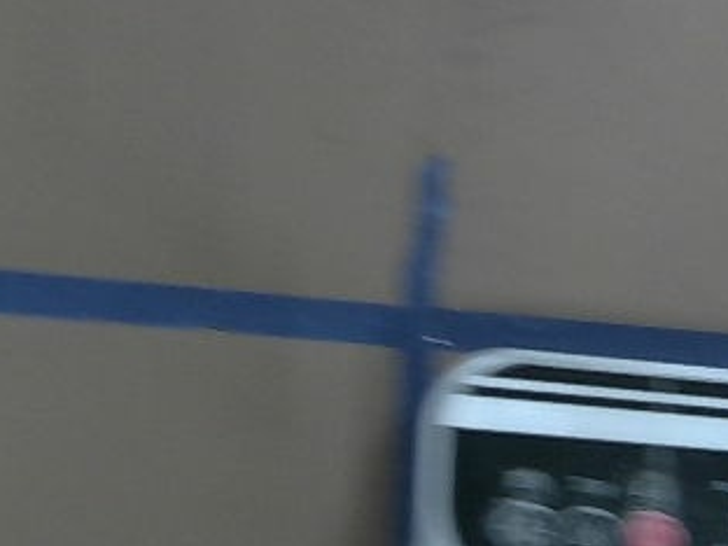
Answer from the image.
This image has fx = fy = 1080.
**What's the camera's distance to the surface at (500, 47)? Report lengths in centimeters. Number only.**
28.1

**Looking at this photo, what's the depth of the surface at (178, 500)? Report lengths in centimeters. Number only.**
26.8

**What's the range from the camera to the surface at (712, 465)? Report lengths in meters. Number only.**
0.259

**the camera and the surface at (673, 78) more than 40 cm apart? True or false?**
False.

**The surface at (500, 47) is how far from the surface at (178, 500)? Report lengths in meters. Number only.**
0.140

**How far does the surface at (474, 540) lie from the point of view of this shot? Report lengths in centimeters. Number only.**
25.6

